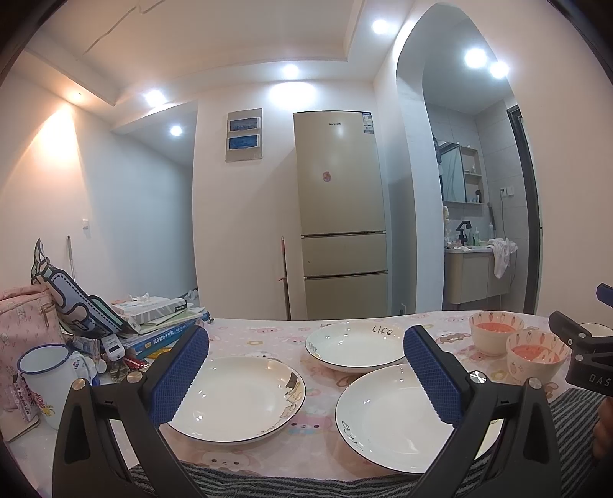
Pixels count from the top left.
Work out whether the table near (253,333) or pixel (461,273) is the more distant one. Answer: pixel (461,273)
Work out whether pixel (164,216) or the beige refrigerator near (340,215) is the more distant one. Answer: pixel (164,216)
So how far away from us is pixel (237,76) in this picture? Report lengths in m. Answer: approx. 1.590 m
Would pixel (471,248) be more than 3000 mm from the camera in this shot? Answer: no
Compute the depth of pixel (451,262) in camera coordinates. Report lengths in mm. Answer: approx. 1525 mm
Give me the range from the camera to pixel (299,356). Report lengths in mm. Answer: approx. 428 mm
